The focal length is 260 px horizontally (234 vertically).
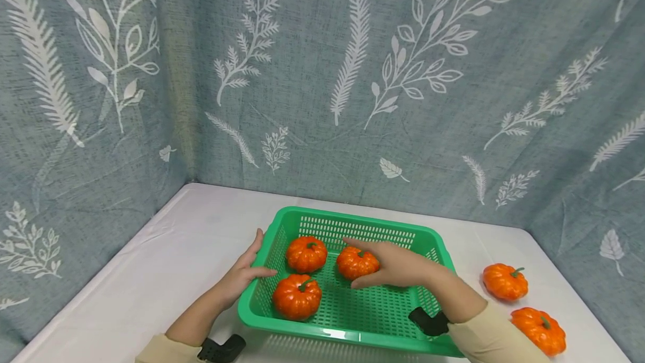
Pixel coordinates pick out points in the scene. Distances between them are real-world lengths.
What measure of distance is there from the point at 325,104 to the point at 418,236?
37.6 centimetres

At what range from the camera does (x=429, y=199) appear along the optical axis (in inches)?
28.21

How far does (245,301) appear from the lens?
0.372m

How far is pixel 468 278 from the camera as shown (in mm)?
576

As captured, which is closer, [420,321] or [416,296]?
[420,321]

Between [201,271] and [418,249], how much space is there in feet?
1.499

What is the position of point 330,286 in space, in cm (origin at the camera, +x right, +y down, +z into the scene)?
(1.7, 23.0, 51.3)

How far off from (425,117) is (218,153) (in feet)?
1.668

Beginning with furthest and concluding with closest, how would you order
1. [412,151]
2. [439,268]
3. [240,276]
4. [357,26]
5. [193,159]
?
[193,159] > [412,151] > [357,26] > [240,276] > [439,268]

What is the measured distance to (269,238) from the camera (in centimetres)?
47.9

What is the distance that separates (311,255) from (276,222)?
9.8 centimetres

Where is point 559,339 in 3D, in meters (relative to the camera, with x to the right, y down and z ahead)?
(0.408, 0.301, 0.429)

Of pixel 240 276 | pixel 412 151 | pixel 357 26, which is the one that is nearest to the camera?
pixel 240 276

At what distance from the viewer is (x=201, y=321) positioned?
0.353 meters

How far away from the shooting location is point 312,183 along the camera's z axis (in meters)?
0.713

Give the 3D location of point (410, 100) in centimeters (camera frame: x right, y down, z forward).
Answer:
(19.1, -19.4, 56.0)

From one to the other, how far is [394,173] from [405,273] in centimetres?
37.3

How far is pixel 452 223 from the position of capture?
81.0 centimetres

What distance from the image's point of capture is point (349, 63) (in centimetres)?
51.1

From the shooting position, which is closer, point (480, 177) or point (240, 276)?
point (240, 276)

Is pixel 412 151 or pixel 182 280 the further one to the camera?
pixel 412 151

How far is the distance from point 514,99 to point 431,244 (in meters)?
0.381

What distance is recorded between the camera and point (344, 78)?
52.9 centimetres
